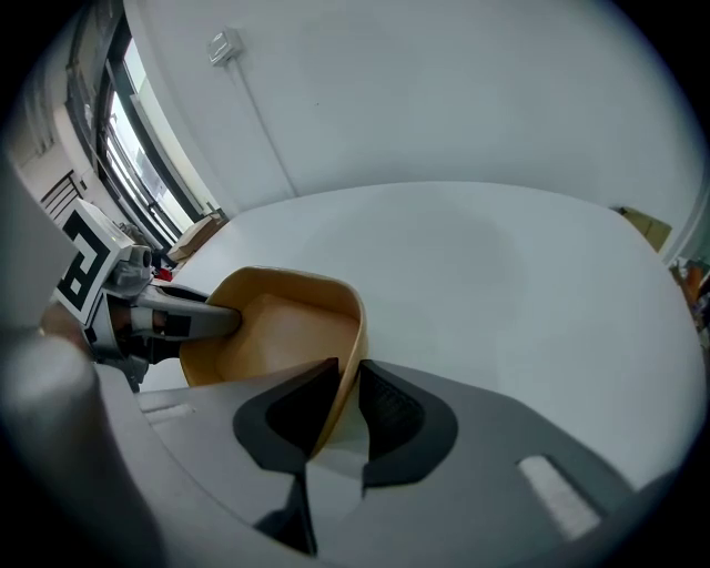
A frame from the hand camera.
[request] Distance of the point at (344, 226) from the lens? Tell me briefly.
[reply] About 26.5cm from the camera.
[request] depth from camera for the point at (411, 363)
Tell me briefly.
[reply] I'd estimate 12.2cm.
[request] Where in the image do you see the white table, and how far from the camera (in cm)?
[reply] (499, 279), 13.7cm
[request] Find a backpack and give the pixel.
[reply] I can't tell, because I don't see any backpack.
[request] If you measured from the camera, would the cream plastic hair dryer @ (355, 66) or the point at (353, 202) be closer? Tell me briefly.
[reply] I can't tell, because I don't see any cream plastic hair dryer.
